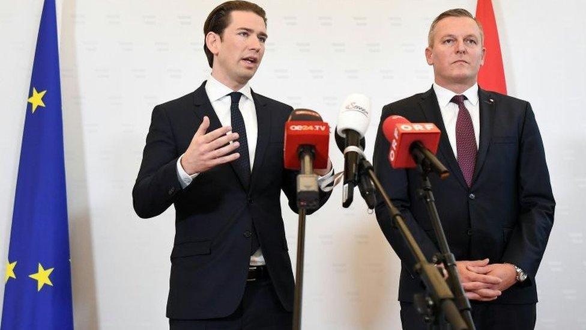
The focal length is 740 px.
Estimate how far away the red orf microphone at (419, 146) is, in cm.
181.7
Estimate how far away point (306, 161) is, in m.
1.842
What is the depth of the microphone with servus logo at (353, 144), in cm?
188.8
